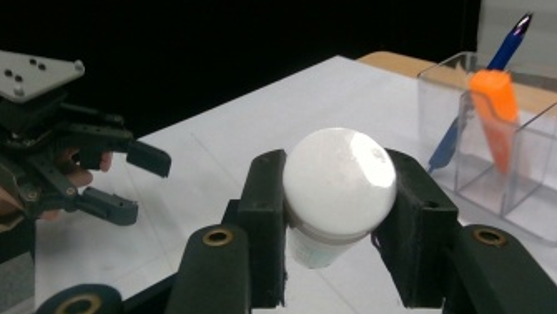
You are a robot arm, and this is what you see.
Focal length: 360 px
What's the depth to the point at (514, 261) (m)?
0.060 metres
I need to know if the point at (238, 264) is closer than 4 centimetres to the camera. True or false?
false
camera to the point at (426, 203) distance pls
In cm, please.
7.4 centimetres
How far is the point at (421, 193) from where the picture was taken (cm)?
7.7 centimetres
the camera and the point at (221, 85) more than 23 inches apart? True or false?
true
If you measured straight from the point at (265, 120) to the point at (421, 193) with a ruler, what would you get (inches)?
16.7 inches
